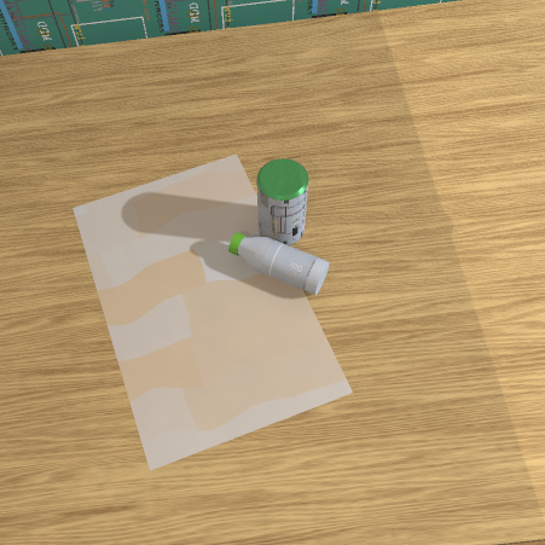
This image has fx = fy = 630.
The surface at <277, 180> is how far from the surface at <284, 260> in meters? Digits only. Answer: 0.106
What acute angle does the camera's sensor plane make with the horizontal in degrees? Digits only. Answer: 28
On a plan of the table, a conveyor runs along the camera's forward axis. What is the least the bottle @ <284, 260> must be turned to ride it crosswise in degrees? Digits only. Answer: 25
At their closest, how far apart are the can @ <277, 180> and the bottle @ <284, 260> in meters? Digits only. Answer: 0.006
